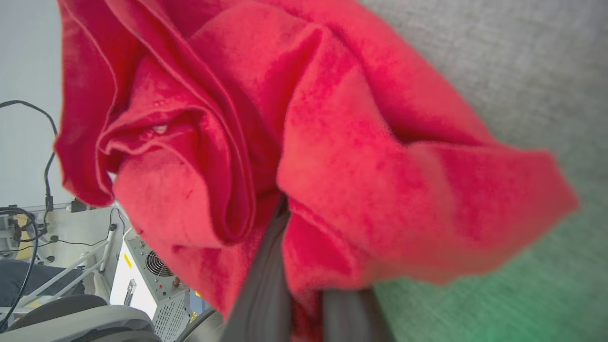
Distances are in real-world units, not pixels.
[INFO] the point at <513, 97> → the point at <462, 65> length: 1.6 cm
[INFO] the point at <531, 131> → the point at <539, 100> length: 0.8 cm
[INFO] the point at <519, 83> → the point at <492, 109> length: 0.8 cm
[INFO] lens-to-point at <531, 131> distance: 5.8 cm
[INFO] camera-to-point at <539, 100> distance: 5.6 cm
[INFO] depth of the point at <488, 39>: 6.0 cm
